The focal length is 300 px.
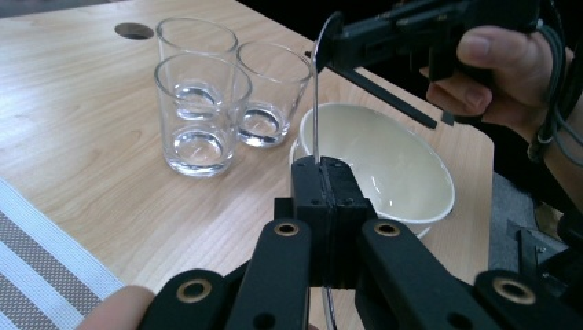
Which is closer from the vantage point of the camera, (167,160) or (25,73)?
(167,160)

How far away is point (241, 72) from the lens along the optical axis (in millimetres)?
252

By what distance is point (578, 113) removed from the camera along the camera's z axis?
8.70 inches

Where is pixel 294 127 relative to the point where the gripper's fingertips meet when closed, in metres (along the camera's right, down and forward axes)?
(-0.005, -0.051, 0.246)

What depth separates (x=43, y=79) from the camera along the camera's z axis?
30.1 centimetres

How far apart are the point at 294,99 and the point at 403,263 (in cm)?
24.1

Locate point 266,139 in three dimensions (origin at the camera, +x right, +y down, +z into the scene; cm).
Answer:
(-2.5, -2.6, 31.5)

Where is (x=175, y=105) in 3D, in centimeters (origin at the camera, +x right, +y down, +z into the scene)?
(-8.0, -4.1, 20.8)

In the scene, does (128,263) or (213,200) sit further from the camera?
(213,200)

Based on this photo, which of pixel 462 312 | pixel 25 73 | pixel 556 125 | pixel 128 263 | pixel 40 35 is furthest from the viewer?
pixel 40 35

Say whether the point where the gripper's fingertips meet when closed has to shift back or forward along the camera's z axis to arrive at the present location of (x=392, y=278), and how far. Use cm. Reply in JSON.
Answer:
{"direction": "back", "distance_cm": 5.5}

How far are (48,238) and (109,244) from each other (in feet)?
0.123

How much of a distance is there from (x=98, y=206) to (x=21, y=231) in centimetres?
4.5

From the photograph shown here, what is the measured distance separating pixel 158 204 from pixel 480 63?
252 mm

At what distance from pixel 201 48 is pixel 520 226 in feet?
4.978

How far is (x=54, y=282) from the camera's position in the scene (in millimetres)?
184

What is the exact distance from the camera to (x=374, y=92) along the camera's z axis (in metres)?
0.467

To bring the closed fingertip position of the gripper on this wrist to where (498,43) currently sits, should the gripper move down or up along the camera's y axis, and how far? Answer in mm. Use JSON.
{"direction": "up", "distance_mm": 81}

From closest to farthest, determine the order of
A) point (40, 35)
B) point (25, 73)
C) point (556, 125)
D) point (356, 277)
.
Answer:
point (356, 277) < point (556, 125) < point (25, 73) < point (40, 35)

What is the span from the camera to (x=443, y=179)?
22.8 cm

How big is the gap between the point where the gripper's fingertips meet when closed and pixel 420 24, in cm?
14.2

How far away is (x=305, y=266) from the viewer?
62 millimetres

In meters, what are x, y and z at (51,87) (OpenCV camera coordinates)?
(-0.240, -0.077, 0.297)

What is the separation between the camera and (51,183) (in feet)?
0.746

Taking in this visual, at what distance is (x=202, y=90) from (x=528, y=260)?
1.346 meters

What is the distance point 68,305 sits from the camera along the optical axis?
0.581ft

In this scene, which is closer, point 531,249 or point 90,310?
point 90,310
